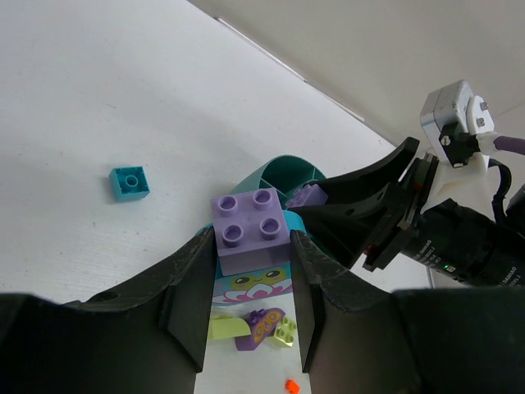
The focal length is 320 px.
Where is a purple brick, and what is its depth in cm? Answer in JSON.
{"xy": [252, 234], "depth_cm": 14.1}
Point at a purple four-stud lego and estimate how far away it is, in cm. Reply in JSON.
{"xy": [307, 196], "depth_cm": 31.6}
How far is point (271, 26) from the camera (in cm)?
60.3
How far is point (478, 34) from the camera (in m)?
0.604
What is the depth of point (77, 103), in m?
0.354
